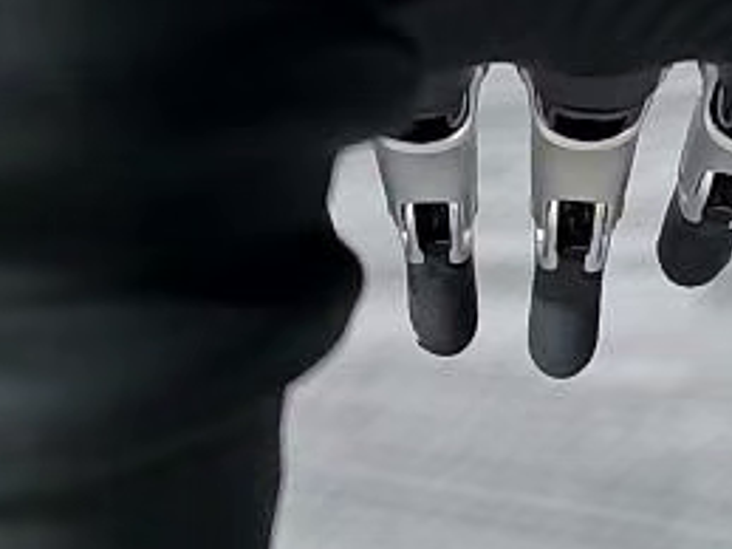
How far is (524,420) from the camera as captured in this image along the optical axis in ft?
2.09

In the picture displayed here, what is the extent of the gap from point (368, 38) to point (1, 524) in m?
0.04

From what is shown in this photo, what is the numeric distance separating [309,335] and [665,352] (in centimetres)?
57.5

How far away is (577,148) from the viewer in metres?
0.14

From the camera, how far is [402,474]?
0.69m

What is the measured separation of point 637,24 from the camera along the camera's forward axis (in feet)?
0.27

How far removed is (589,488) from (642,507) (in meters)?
0.04

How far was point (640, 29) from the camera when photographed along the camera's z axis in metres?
0.08

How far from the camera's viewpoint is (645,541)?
534mm

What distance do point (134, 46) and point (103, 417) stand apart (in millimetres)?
21

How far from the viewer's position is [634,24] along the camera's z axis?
8.1cm

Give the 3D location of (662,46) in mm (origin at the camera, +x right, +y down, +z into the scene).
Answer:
(29, -22, 85)

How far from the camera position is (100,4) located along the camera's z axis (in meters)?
0.05

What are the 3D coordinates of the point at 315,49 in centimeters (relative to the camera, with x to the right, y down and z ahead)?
(-0.3, -1.4, 5.8)

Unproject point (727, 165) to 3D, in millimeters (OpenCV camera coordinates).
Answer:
(60, -18, 139)

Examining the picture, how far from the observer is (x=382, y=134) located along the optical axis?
6.9cm

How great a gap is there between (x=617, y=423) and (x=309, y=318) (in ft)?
1.84

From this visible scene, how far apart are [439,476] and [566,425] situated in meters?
0.12
